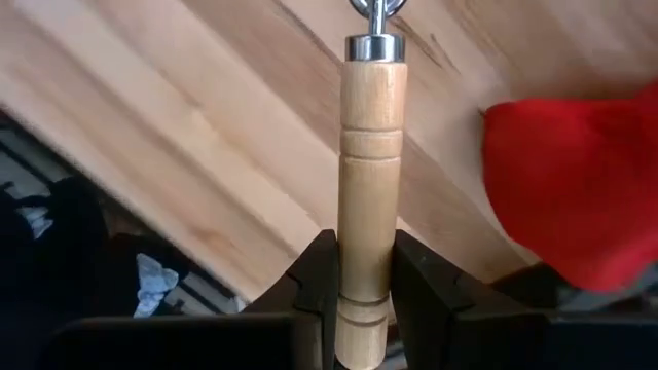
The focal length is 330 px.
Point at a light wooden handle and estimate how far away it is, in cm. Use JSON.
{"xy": [367, 185], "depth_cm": 8.6}
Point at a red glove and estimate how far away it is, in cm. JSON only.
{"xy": [576, 185], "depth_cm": 13.8}
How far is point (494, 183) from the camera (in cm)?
16.9
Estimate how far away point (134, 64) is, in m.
0.218
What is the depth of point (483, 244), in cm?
22.5
